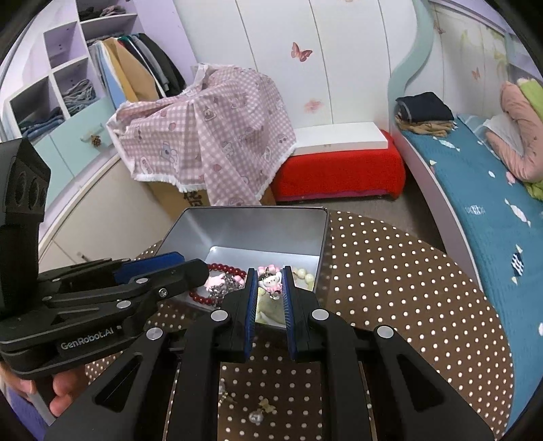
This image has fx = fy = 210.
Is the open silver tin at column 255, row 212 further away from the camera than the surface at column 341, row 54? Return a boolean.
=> false
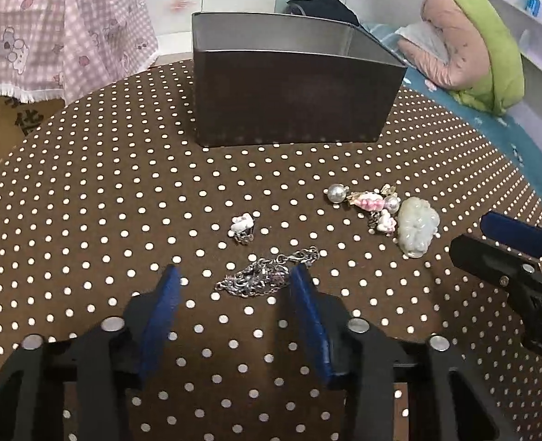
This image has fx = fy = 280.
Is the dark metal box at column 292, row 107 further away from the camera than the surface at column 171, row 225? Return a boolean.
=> true
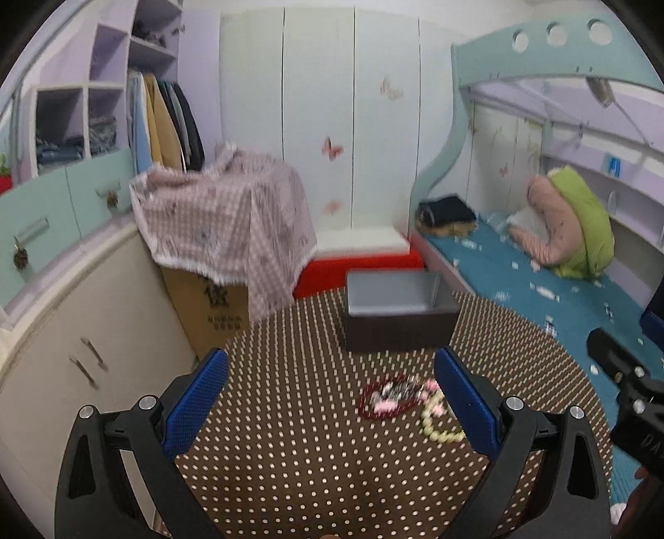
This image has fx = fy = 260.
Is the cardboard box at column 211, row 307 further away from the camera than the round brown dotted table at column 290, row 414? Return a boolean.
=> true
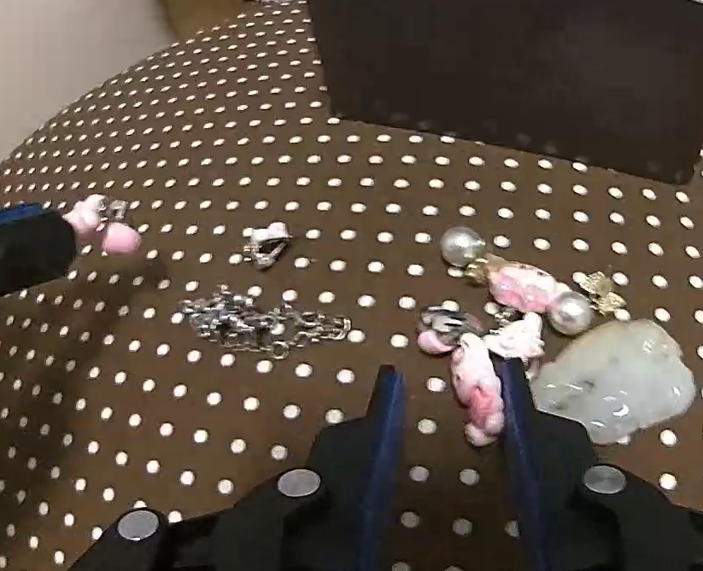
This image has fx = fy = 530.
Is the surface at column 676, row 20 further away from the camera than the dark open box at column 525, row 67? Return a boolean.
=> false
